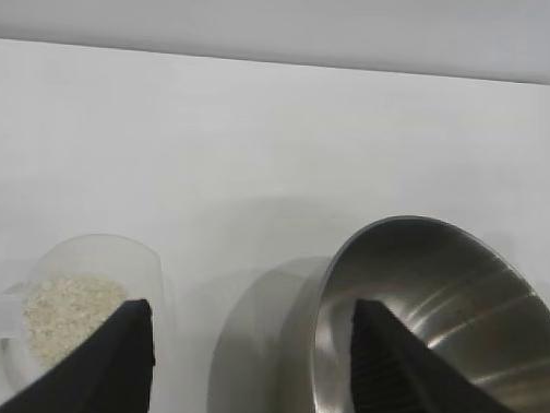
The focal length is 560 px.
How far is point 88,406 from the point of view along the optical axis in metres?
0.078

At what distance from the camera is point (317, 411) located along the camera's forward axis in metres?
0.258

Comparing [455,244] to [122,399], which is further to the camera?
[455,244]

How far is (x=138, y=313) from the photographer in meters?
0.109

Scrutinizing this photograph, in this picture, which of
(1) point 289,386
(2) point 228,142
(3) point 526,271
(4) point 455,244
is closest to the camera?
(1) point 289,386

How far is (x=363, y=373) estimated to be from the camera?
113 mm

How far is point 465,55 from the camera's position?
63.2 centimetres

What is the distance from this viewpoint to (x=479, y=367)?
1.279 ft

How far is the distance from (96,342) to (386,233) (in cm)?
27.9

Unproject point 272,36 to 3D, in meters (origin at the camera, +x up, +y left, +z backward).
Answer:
(0.150, 0.003, -0.499)

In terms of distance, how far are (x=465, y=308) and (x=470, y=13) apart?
31.4cm

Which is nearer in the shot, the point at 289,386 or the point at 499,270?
the point at 289,386

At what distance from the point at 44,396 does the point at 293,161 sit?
39.9 centimetres

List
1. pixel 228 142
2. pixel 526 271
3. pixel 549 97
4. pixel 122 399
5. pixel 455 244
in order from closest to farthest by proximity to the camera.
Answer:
pixel 122 399 < pixel 455 244 < pixel 228 142 < pixel 526 271 < pixel 549 97

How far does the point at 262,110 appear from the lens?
0.485 meters

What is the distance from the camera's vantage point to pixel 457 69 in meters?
0.657

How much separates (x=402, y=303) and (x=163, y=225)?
176 millimetres

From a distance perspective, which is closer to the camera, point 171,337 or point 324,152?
point 171,337

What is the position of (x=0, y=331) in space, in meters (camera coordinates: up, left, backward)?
(-0.065, 0.142, -0.288)

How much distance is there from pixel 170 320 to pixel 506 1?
45.7cm

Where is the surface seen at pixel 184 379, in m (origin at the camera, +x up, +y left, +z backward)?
(-0.102, 0.053, -0.329)

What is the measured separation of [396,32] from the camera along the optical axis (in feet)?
1.817
